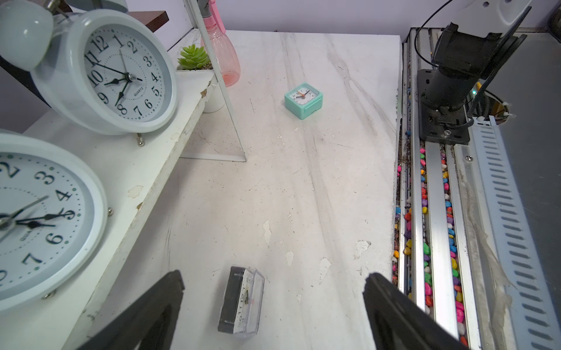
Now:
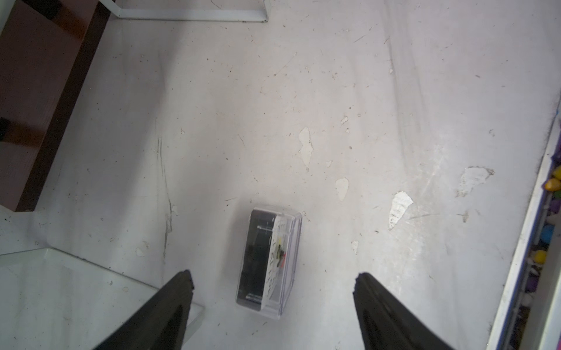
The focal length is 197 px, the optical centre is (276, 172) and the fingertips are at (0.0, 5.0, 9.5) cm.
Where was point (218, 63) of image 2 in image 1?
[216, 182]
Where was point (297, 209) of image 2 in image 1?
[261, 274]
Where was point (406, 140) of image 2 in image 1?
[324, 226]
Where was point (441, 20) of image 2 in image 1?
[334, 165]
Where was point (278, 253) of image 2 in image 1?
[246, 296]
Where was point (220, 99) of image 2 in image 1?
[215, 203]
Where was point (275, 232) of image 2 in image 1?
[244, 280]
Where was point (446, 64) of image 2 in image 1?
[339, 186]
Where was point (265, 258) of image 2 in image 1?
[237, 295]
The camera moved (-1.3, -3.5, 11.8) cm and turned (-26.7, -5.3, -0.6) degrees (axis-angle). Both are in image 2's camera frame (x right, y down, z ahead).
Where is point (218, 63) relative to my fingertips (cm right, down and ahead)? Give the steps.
In image 1: (216, 182)
Lens distortion: small, but non-square pixels can throw off triangulation
Depth by eye ≈ 21.4 cm
Right of the camera ≈ -6.2 cm
Down from the camera ≈ -11.2 cm
From the fingertips = (right, down, depth) - fingertips = (-6.2, -11.2, 21.4) - (0.0, 5.0, 9.5) = (-6.2, -16.2, 11.9) cm
Would closing now pinch that exact spot? no
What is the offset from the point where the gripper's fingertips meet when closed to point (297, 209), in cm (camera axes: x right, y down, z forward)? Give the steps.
In image 1: (261, 274)
Lens distortion: small, but non-square pixels can throw off triangulation
Depth by eye ≈ 17.7 cm
Right of the camera ≈ 1.9 cm
Down from the camera ≈ 3.1 cm
From the fingertips = (right, down, depth) - fingertips = (1.9, 3.1, 17.7) - (0.0, 5.0, 9.5) = (1.9, -1.9, 8.2) cm
Would closing now pinch that exact spot? no
